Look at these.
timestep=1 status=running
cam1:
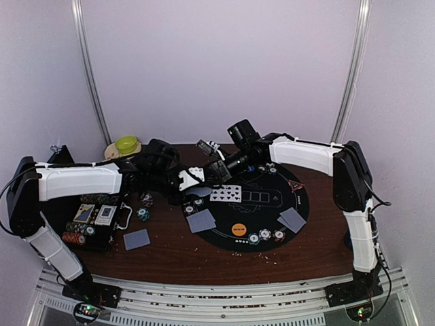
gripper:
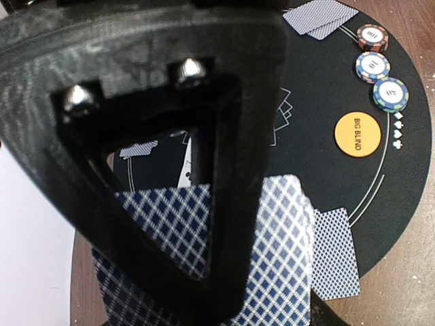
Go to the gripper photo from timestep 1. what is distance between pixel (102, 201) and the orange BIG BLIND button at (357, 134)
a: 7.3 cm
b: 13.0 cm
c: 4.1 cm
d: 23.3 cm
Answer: d
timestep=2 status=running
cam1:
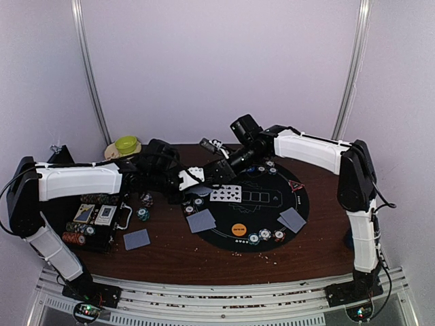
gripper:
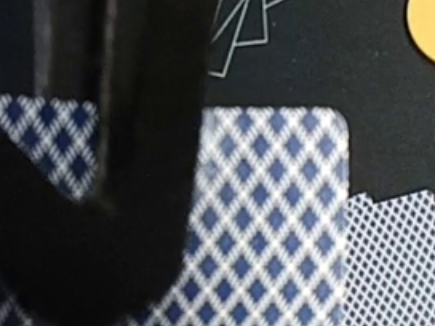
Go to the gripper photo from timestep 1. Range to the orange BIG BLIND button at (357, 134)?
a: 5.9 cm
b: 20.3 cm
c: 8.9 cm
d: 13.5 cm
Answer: b
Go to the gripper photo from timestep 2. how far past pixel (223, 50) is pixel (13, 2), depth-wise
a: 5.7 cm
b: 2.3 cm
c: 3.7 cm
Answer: a
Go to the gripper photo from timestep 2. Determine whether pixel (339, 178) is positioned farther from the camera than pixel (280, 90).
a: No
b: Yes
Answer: a
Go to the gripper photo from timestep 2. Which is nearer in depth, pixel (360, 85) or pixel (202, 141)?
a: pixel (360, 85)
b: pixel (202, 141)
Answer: b
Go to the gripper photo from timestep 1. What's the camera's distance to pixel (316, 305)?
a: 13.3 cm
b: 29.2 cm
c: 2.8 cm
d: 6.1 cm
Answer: d
